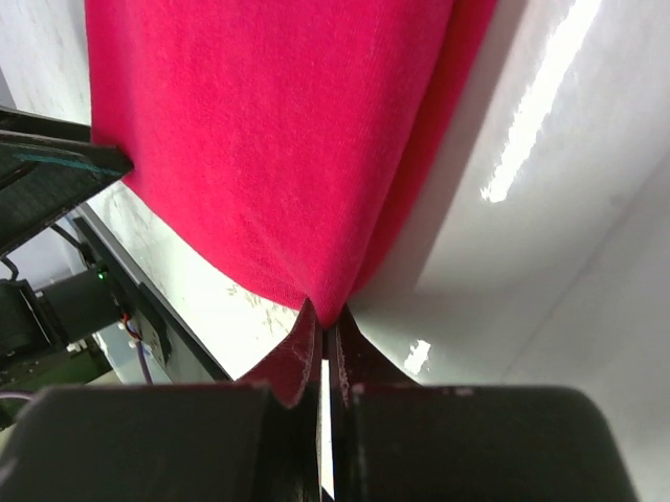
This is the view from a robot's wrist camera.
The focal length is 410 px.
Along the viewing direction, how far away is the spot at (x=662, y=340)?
That's 7.7 centimetres.
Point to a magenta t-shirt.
(x=262, y=136)
